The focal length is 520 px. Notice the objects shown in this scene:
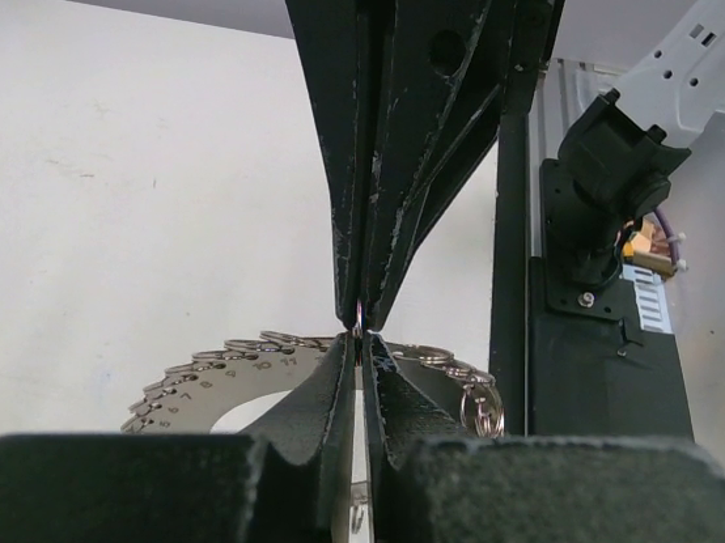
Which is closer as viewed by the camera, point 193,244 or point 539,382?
point 539,382

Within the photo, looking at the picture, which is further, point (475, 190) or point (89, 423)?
point (475, 190)

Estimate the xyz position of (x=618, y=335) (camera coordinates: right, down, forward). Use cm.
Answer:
(23.0, 5.8, 45.6)

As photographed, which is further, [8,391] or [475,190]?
[475,190]

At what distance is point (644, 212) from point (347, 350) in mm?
386

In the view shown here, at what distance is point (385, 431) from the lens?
3.10 inches

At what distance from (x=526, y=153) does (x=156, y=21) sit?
1.676ft

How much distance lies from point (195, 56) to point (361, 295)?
0.601m

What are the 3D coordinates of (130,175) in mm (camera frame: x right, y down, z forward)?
(-237, -97, 524)

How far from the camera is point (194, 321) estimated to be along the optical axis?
0.435 meters

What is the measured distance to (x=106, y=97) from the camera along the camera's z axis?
0.590 m

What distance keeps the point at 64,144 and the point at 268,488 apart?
2.007 ft

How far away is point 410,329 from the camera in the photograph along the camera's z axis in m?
0.448

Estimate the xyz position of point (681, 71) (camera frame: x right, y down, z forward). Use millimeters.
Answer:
(227, -142, 365)

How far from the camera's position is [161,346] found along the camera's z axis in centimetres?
42.0

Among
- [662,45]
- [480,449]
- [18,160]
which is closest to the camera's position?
[480,449]

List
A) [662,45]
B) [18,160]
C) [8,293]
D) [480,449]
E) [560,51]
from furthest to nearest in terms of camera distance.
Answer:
[560,51]
[18,160]
[8,293]
[662,45]
[480,449]

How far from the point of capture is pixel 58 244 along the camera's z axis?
469mm

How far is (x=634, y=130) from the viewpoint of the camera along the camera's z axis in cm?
39.6

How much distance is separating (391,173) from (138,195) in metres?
0.445

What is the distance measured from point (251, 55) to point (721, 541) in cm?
70.9

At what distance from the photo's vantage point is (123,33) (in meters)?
0.665

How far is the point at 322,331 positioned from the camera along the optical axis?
17.28 inches
